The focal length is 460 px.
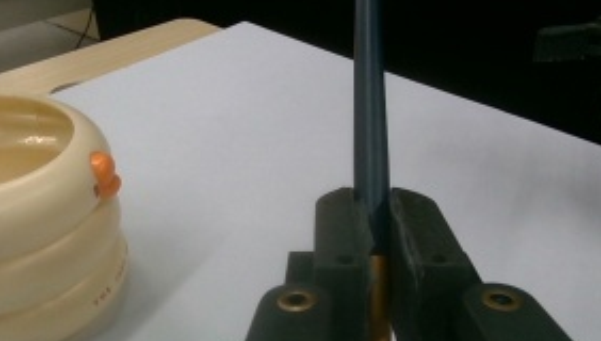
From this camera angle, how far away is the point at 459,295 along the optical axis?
0.06 metres

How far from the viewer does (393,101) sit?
500mm

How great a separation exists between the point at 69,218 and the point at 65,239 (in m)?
0.01

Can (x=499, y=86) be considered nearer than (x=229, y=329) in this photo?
No

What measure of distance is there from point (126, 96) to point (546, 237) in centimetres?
38.5

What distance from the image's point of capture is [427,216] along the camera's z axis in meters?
0.08

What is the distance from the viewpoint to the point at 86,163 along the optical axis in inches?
8.19

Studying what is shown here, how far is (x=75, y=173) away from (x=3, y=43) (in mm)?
1935

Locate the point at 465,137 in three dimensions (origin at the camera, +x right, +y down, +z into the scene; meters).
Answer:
(0.166, -0.033, 0.456)

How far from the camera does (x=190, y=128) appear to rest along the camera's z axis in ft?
1.35

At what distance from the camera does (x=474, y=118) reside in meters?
0.49

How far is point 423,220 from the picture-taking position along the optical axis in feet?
0.26

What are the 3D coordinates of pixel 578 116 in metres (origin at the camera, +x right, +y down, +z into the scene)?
(0.590, -0.116, 0.949)

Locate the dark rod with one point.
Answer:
(369, 71)

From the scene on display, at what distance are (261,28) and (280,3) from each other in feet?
2.15

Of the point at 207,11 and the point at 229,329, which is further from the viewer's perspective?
the point at 207,11

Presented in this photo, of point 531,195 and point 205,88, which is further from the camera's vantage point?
point 205,88

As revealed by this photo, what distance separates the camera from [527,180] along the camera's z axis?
0.41m
